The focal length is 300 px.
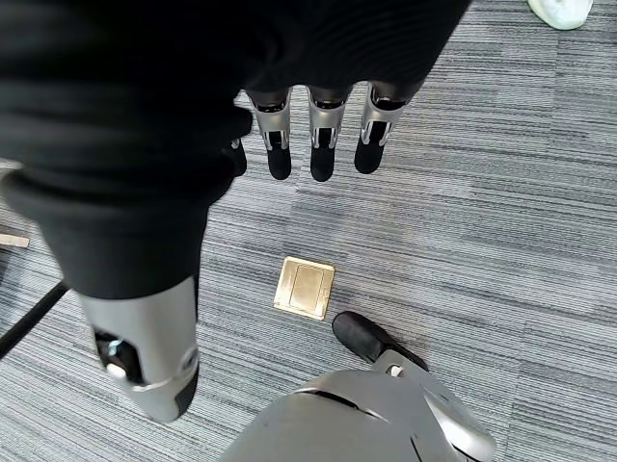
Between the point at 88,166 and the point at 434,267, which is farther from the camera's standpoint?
the point at 434,267

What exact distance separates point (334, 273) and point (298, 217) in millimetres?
137

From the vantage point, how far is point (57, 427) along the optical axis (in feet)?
2.249

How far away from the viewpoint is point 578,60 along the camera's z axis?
0.554 metres

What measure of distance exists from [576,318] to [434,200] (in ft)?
0.986

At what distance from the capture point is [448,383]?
53.1 cm

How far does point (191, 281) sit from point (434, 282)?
568 millimetres

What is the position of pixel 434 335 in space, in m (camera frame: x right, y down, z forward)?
(0.251, 0.161, 0.545)

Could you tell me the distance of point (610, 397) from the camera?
479 millimetres

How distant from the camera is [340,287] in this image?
1.936ft

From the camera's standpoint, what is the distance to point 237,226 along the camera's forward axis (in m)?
0.649

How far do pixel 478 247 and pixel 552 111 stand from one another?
28.7 cm

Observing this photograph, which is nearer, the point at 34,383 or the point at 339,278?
the point at 339,278

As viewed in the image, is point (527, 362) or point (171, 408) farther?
point (527, 362)

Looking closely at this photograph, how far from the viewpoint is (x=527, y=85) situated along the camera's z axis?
22.37 inches

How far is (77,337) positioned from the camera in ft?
2.317

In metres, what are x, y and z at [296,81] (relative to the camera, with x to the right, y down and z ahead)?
(0.001, -0.048, 0.089)

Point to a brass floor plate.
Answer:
(304, 287)
